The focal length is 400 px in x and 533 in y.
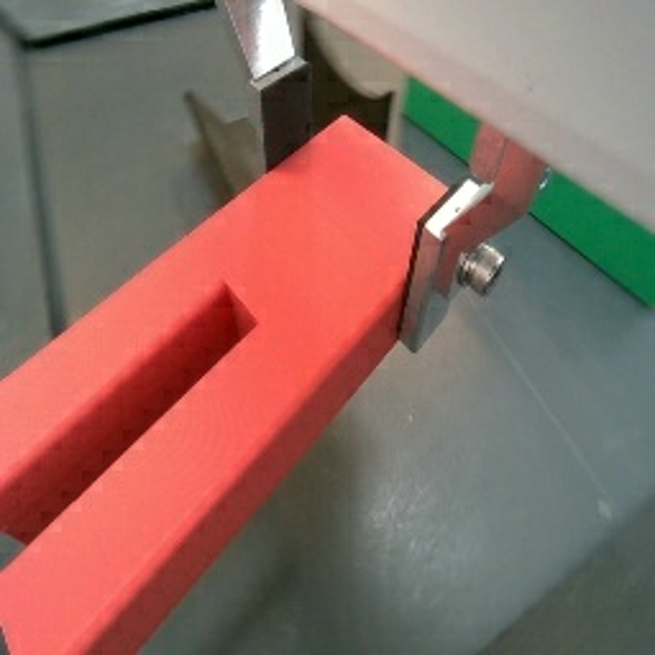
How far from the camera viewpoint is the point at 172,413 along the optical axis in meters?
0.11

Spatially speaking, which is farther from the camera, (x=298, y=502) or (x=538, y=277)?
(x=538, y=277)

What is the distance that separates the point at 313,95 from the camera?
333 millimetres

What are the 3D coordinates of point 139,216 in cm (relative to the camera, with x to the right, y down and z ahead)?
(-13.4, -6.3, 29.6)

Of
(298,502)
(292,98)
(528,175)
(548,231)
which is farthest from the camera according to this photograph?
(548,231)

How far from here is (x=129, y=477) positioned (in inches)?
3.95

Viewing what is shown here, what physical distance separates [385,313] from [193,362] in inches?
2.52

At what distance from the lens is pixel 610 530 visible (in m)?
0.21

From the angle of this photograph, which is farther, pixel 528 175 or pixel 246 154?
pixel 246 154

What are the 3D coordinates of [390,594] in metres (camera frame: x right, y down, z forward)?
(0.034, 0.095, 0.190)

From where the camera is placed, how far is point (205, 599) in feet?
0.61

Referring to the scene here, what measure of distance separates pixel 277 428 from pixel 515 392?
0.611 feet

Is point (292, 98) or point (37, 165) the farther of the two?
point (37, 165)

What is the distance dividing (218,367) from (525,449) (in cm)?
18.8

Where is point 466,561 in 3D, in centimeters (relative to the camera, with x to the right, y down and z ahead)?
(7.3, 8.6, 19.8)

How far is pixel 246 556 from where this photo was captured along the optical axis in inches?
7.70

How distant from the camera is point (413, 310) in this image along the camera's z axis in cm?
12.9

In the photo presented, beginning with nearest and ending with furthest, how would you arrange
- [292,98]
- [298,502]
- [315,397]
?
[315,397], [292,98], [298,502]

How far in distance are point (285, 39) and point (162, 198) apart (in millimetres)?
193

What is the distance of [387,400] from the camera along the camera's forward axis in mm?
236

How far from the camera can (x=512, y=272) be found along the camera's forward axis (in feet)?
0.94

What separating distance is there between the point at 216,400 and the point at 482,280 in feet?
0.26

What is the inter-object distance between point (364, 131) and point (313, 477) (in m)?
0.13
